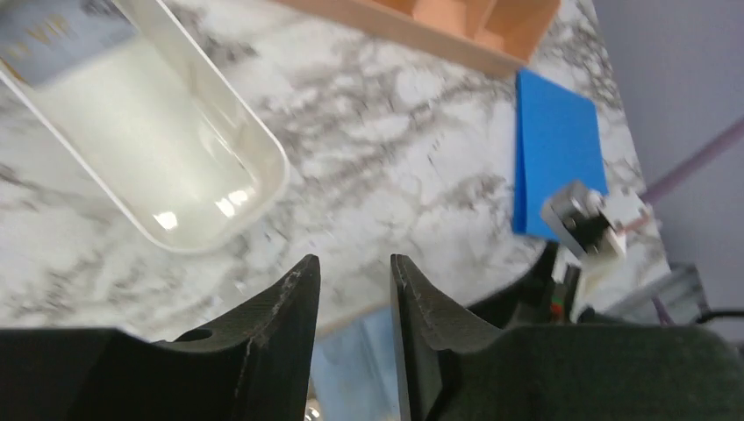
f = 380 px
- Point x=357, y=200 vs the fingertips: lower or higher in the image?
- Higher
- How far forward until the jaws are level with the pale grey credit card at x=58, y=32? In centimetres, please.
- ~20.3 centimetres
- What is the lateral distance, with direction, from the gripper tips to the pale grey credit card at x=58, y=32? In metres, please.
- Left: 0.226 metres
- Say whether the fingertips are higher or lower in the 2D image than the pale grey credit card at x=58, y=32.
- Lower
